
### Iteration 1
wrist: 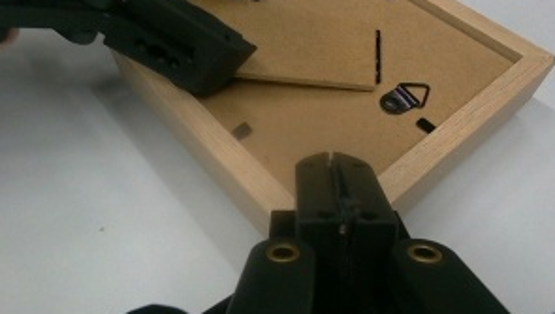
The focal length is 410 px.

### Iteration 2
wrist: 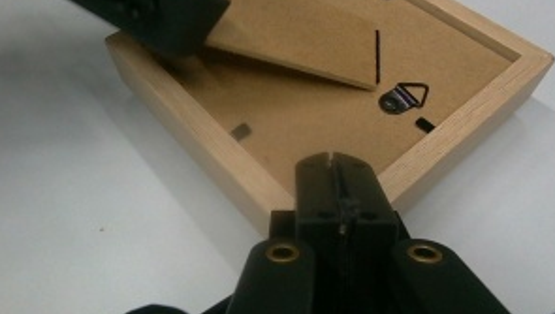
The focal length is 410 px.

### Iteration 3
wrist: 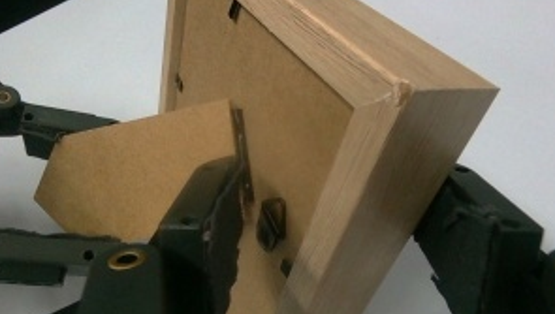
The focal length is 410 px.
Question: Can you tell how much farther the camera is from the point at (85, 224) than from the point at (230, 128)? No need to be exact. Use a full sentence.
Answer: Depth-wise, the point at (85, 224) exceeds the point at (230, 128) by 4 centimeters.

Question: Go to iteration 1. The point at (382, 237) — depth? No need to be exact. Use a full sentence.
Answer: The range from the camera to the point at (382, 237) is 7 centimeters.

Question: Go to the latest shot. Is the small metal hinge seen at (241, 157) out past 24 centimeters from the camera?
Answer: No.

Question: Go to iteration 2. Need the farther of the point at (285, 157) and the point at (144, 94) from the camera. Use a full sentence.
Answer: Comparing the point at (285, 157) with the point at (144, 94), the object at greater depth is the point at (144, 94).

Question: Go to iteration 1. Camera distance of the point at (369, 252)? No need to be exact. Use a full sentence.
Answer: The estimated depth of the point at (369, 252) from the camera is 7 centimeters.

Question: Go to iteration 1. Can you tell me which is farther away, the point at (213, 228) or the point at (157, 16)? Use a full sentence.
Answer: When the point at (213, 228) and the point at (157, 16) are compared by camera distance, the farther is the point at (213, 228).

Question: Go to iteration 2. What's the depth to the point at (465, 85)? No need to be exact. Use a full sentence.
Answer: The point at (465, 85) is at a depth of 14 centimeters.

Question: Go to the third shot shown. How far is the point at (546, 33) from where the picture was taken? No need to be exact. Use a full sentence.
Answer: Relative to the camera, the point at (546, 33) sits at a depth of 23 centimeters.

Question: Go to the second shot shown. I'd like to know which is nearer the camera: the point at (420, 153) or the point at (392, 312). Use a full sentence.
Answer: Between the point at (420, 153) and the point at (392, 312), the one closer to the camera is the point at (392, 312).

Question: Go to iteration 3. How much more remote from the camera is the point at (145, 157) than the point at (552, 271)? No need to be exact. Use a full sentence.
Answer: The distance from the camera to the point at (145, 157) exceeds that to the point at (552, 271) by 7 centimeters.

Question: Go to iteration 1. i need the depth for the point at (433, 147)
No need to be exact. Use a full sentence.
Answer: Looking through the camera, the point at (433, 147) is about 13 centimeters away.

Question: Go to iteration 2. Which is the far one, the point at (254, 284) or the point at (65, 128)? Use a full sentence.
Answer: Of the point at (254, 284) and the point at (65, 128), the one with the larger depth is the point at (65, 128).

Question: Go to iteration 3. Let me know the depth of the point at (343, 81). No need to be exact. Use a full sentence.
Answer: The z-distance from the camera to the point at (343, 81) is 7 centimeters.

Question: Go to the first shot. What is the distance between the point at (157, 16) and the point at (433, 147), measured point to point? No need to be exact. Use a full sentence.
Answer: Measured point to point, the point at (157, 16) and the point at (433, 147) are 9 centimeters apart.

